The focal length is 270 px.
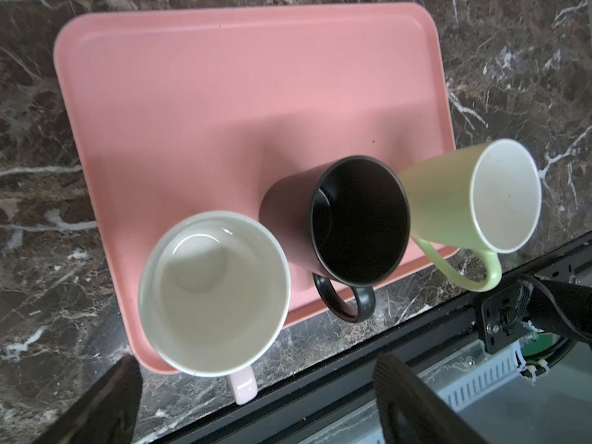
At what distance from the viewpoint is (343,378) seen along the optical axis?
0.30m

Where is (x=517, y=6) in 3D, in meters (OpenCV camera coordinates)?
(0.298, -0.276, 0.419)

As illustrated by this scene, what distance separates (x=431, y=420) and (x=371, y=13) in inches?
13.53

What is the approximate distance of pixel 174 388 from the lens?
0.755ft

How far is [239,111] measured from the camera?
24.6 centimetres

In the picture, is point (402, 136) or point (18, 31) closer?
point (18, 31)

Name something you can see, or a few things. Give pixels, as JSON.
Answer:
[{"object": "pink cup", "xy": [214, 294]}]

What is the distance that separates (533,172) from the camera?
0.26m

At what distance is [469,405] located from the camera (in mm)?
388

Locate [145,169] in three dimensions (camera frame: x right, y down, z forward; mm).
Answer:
(-124, -41, 210)

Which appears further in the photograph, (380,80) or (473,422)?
(473,422)

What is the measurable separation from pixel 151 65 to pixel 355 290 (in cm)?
23.2

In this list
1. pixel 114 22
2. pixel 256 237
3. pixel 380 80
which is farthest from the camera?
pixel 380 80

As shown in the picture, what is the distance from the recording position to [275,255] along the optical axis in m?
0.16

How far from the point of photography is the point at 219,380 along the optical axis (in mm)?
248

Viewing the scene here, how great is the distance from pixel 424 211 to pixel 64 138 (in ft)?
0.99

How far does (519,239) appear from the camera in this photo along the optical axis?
0.25 metres

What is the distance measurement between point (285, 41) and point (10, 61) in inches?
8.77
